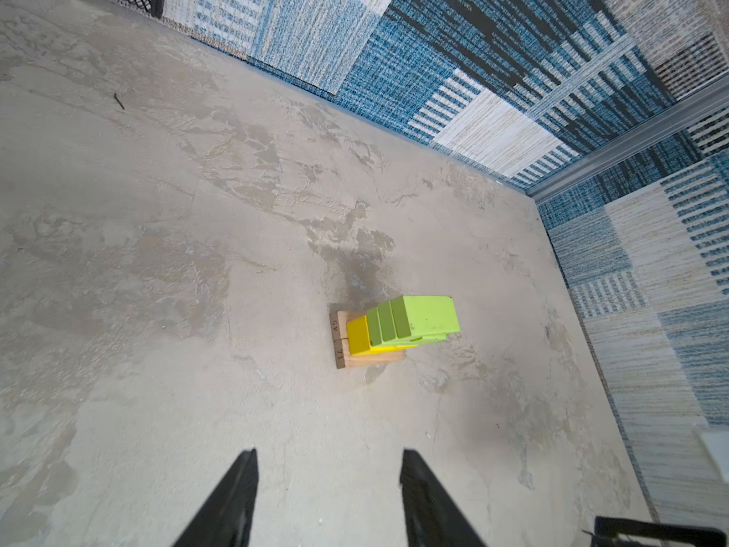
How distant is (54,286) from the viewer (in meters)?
0.181

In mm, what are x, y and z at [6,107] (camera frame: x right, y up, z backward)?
(-263, 114, -192)

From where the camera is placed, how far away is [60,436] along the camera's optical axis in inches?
6.44

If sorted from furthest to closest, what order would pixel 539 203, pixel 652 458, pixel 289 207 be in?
pixel 539 203 → pixel 652 458 → pixel 289 207

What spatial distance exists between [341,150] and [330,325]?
8.77 inches

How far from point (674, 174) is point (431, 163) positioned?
0.453m

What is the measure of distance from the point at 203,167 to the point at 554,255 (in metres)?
0.703

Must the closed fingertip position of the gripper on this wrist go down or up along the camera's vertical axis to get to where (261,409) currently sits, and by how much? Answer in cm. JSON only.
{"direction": "down", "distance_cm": 5.3}

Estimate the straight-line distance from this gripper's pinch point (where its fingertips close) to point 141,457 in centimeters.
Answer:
17.0

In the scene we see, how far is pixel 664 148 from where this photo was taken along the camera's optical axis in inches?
24.73

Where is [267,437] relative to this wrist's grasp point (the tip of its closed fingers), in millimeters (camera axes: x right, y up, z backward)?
(-65, -71, -139)

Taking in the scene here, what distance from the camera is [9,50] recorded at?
0.669ft

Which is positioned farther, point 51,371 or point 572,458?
point 572,458

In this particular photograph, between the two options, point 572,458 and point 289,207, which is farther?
point 572,458

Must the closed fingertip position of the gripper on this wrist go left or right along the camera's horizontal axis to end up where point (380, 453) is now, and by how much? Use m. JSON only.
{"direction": "right", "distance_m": 0.024}

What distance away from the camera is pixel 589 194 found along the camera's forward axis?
71.4 centimetres

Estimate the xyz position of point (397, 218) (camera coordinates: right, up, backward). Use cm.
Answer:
(4.1, 7.1, -42.2)

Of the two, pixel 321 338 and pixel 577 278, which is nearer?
pixel 321 338

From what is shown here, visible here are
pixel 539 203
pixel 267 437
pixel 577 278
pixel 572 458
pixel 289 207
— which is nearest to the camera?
pixel 267 437

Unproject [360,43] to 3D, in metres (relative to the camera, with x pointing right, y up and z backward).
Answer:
(-0.007, 0.280, -0.393)

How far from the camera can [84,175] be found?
0.210 meters

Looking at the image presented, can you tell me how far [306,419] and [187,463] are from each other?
9.2 centimetres

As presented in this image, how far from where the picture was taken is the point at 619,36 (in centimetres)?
46.1

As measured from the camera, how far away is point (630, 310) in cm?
65.1

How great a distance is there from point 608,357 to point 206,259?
2.498ft

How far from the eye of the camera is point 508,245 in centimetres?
59.2

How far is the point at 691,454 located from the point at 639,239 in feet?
1.133
